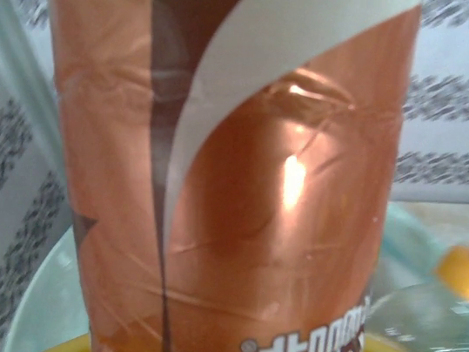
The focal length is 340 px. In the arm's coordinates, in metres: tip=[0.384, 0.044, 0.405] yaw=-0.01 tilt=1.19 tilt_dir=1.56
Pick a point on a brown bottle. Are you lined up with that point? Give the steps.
Brown bottle: at (244, 195)
Where the gripper would land, going straight down: (224, 331)
Gap right in the picture: about 0.003 m
Gap up in the picture: about -0.002 m
Picture right, in the arm's axes = (cos(yaw), sin(yaw)) = (cos(-0.01), sin(-0.01)) = (1.000, -0.010)
Picture up, in the arm's axes = (-sin(yaw), cos(yaw)) = (0.010, 1.000)
Move = gap right * picture right + gap up * picture up = 0.003 * (1.000, -0.010) + (-0.002) * (0.010, 1.000) = (0.003, -0.002) m
Target = tip + move = (0.384, 0.044) + (0.003, -0.002) = (0.387, 0.042) m
Length of the move = sqrt(0.003^2 + (-0.002)^2) = 0.004 m
Lined up (within 0.02 m)? 0.004 < 0.02, so yes
